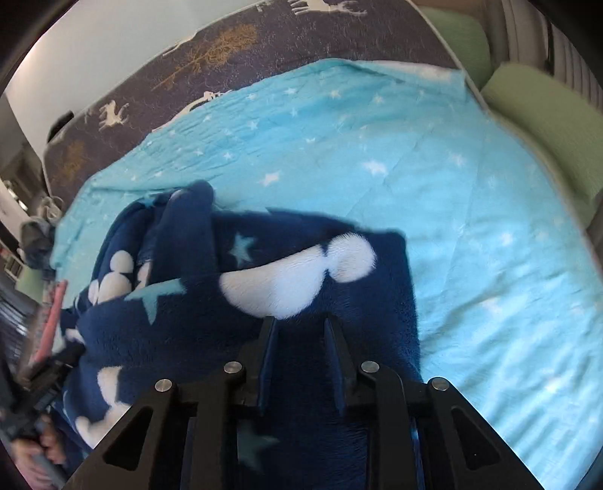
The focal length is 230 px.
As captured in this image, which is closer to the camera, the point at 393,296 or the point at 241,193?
the point at 393,296

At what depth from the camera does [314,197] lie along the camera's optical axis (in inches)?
8.19

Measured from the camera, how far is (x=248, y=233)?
0.539ft

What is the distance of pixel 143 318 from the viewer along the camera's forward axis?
122mm

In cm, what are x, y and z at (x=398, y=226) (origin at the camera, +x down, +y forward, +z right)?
(-3.0, 17.7, 7.7)

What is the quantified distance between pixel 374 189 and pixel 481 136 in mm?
309

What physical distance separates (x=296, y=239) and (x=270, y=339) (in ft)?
0.252

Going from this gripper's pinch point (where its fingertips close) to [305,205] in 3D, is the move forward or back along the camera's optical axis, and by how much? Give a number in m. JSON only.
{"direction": "forward", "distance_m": 0.074}

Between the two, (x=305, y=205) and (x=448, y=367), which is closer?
(x=448, y=367)

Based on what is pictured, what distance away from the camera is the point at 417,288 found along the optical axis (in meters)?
0.144

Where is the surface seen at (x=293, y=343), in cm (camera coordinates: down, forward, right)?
(4.1, 11.5, -0.5)

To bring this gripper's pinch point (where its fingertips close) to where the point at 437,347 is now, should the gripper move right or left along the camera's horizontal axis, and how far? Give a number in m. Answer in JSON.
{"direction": "right", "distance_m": 0.080}

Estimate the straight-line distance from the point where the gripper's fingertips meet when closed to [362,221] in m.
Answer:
0.101

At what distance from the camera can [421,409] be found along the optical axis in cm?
5.9

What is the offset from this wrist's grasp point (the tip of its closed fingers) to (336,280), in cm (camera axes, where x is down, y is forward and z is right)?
(-2.8, -0.4, 1.7)

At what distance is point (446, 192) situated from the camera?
0.646 feet

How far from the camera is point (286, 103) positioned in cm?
43.6

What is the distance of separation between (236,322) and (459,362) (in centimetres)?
13.4

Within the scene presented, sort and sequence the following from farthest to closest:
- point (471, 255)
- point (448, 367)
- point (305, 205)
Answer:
point (305, 205)
point (471, 255)
point (448, 367)

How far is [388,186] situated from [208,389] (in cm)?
21.5

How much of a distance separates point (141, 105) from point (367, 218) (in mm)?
961

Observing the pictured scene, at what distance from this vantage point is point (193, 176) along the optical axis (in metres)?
0.444

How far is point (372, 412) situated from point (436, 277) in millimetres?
118

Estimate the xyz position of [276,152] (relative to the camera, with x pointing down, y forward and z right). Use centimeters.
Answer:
(-22.2, 42.7, -5.4)

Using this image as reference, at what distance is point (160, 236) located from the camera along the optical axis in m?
0.166

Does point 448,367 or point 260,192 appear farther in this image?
point 260,192

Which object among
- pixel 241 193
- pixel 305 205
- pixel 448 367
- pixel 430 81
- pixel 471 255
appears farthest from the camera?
pixel 430 81
